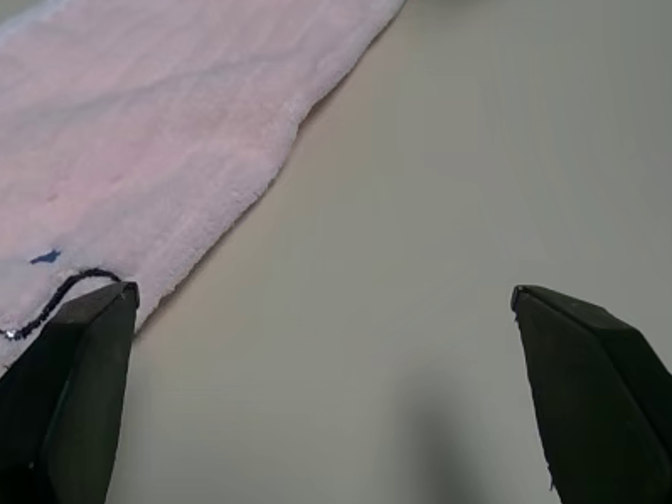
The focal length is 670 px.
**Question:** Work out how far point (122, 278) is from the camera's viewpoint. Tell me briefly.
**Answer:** Maybe 6.5 inches.

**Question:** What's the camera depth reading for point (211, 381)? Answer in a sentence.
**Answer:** The depth is 6.3 inches.

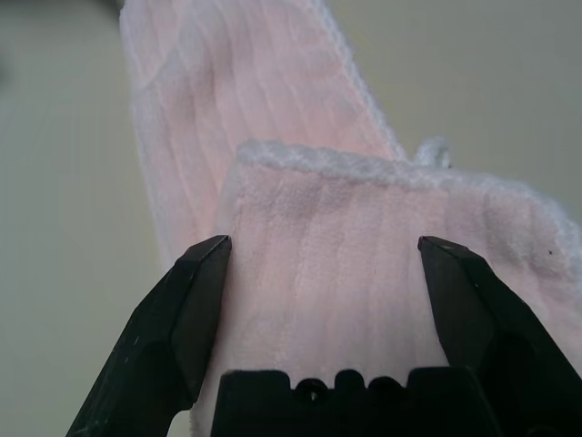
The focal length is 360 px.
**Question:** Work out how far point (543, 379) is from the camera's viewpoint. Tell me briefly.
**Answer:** Maybe 2.7 inches.

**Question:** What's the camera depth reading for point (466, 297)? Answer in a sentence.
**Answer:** The depth is 3.6 inches.

